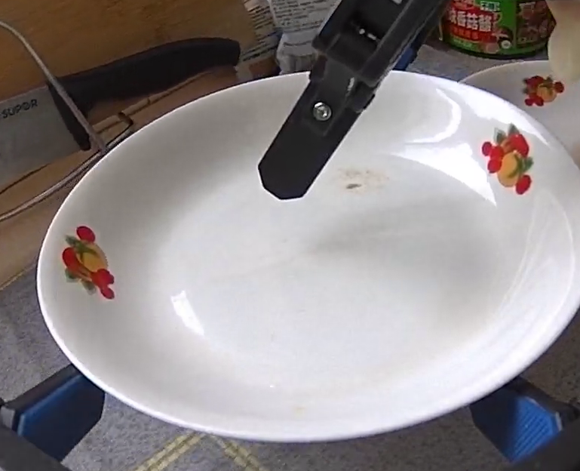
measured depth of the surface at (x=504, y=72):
0.32 m.
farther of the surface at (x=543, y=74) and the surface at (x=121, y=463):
The surface at (x=543, y=74).
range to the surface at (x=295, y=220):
0.19 m.
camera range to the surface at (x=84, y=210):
0.18 m.
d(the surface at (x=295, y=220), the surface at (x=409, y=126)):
0.06 m.
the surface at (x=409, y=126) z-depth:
0.21 m.
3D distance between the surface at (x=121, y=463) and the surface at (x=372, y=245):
0.13 m.
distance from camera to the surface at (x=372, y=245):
0.18 m.
